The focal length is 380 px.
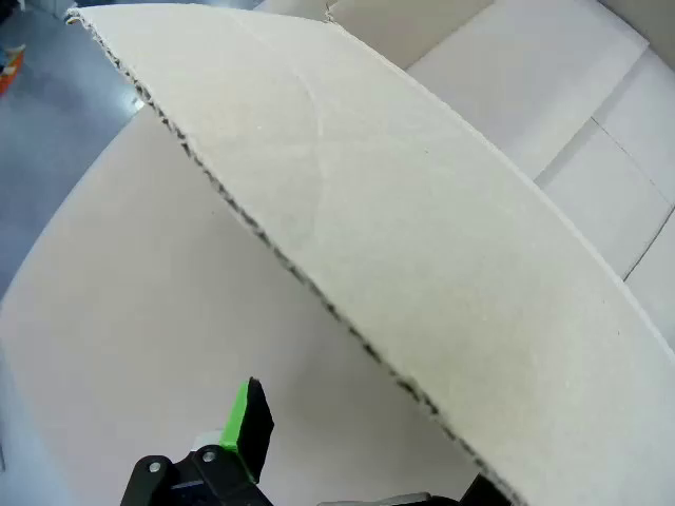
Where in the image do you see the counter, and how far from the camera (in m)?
(128, 349), 0.280 m

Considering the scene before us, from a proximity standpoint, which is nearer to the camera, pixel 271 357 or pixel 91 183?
pixel 271 357

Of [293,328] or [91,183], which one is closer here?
[293,328]

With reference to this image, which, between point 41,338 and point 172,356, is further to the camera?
point 41,338

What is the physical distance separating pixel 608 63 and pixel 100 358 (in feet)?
1.65

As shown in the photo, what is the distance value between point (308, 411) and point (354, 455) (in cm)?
4.4

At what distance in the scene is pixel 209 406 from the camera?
0.26 meters

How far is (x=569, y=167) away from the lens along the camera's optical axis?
0.747 feet

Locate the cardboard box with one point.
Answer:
(422,233)

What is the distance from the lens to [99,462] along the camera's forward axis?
0.28 m

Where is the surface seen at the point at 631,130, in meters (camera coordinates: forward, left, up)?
(0.219, -0.228, 0.098)

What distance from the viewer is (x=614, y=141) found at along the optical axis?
22.1 centimetres

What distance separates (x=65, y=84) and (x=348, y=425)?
2.08m

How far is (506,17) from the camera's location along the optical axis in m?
0.25

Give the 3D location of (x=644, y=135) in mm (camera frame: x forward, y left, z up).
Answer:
(215, -241, 95)

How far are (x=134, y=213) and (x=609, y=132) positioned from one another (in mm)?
388

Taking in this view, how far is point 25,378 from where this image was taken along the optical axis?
0.31m

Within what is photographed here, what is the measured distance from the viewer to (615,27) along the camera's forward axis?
0.23 metres

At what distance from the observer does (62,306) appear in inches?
11.98
